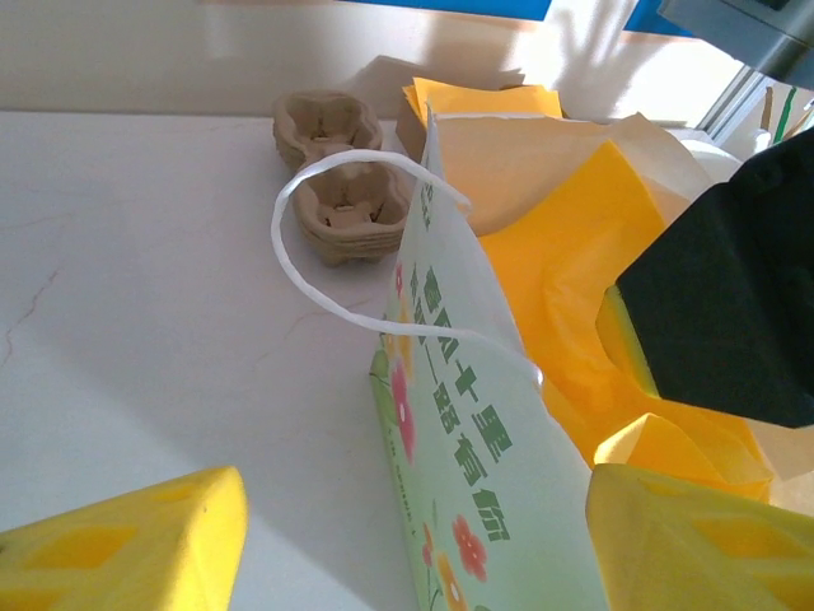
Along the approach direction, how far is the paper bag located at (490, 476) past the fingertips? about 73 millimeters
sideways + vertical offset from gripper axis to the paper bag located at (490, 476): right by 29 millimeters, then down by 68 millimeters
